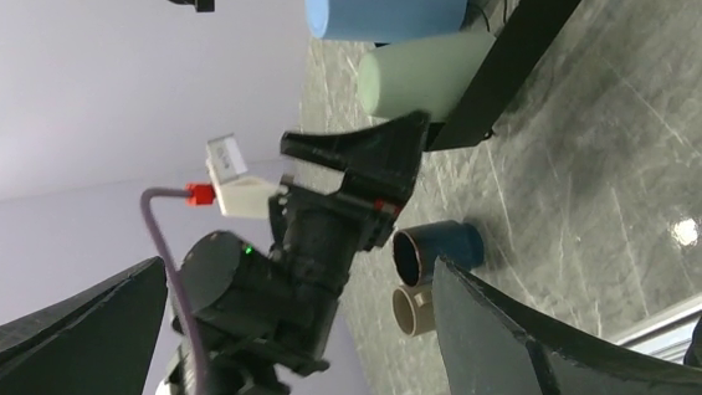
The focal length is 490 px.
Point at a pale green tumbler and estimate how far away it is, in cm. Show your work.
Location: (424, 73)
Opposite edges: (426, 39), (426, 111)
Apparent size = 111 - 39 = 72 px
Real size: about 5.8 cm
Distance = focal length * real size / apparent size = 490 * 5.8 / 72 = 39.5 cm
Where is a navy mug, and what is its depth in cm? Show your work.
Location: (449, 240)
Opposite edges: (394, 261), (482, 240)
Apparent size = sqrt((482 - 394)^2 + (261 - 240)^2) = 90 px
Real size: about 9.6 cm
Distance = focal length * real size / apparent size = 490 * 9.6 / 90 = 52.3 cm
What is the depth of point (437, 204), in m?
0.589
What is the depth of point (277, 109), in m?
1.106
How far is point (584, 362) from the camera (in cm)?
7.3
